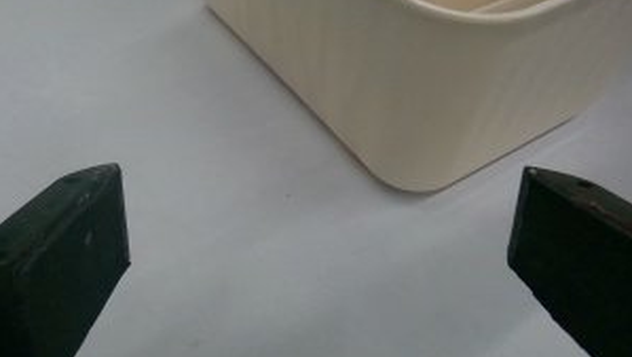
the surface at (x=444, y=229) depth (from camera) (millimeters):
190
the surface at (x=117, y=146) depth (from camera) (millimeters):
212
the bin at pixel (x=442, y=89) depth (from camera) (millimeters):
148
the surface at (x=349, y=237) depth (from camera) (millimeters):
186
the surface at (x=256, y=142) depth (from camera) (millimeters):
217
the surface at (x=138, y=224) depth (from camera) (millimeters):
184
